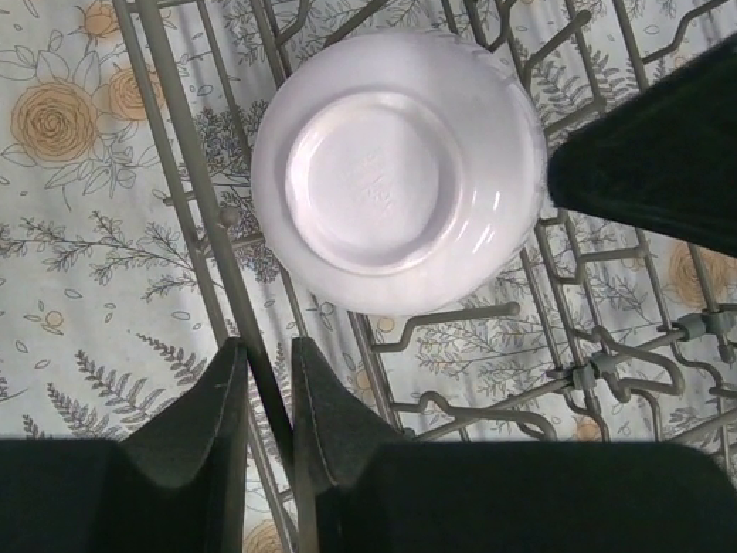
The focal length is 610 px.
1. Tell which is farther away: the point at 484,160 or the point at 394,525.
The point at 484,160
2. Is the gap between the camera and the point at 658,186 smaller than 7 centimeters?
No
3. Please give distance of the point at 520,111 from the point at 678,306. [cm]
22.9 centimeters
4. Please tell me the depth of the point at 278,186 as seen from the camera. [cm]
20.5 centimeters
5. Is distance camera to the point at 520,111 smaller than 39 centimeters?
Yes
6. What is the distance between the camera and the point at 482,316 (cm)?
33.7 centimeters
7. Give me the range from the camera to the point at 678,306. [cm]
38.1 centimeters
